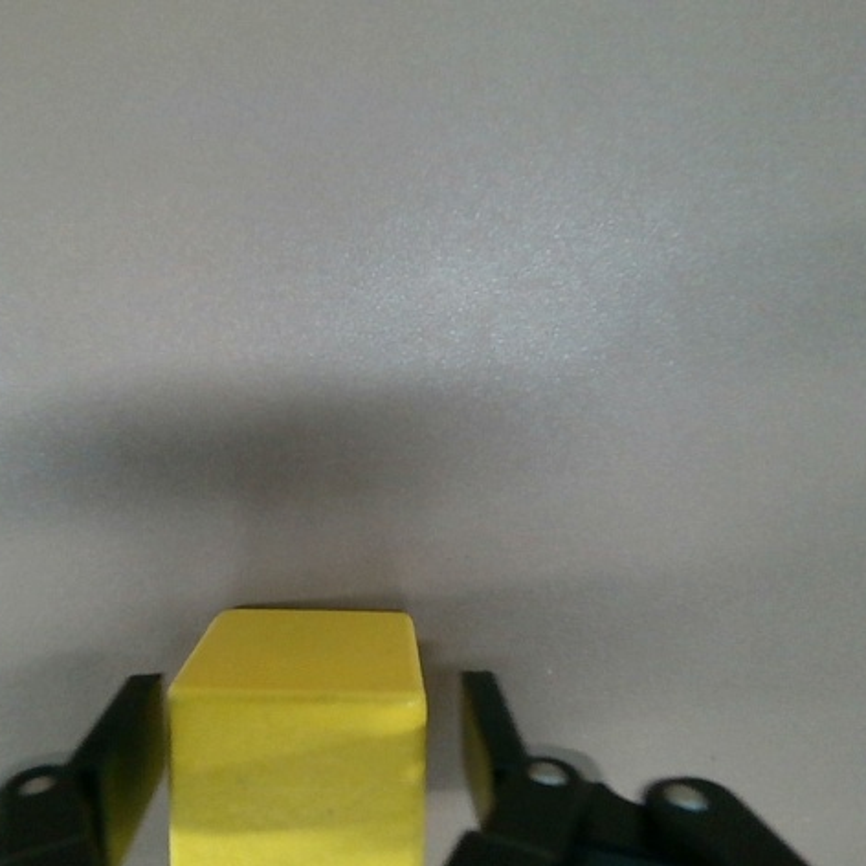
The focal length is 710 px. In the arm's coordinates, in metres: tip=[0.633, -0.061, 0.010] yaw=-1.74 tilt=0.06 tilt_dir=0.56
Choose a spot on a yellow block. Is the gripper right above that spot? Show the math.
Yellow block: pixel (296, 736)
Where the gripper would land: (311, 701)
Offset right in the image ~ 0.000 m
Offset up in the image ~ 0.007 m (as if seen from straight overhead; perspective puts the point's pixel below the landing spot)
Image right, in the arm's axes = (cos(yaw), sin(yaw)) = (cos(-1.74), sin(-1.74)) = (-0.168, -0.986)
Image up, in the arm's axes = (-sin(yaw), cos(yaw)) = (0.986, -0.168)
Move = offset right * image right + offset up * image up = 0.000 * (-0.168, -0.986) + 0.007 * (0.986, -0.168) = (0.007, -0.001) m
Goal = tip + move = (0.633, -0.061) + (0.007, -0.001) = (0.640, -0.062) m
Distance to move = sqrt(0.007**2 + (-0.001)**2) = 0.007 m
Lined up (within 0.02 m)? 0.007 < 0.02, so yes
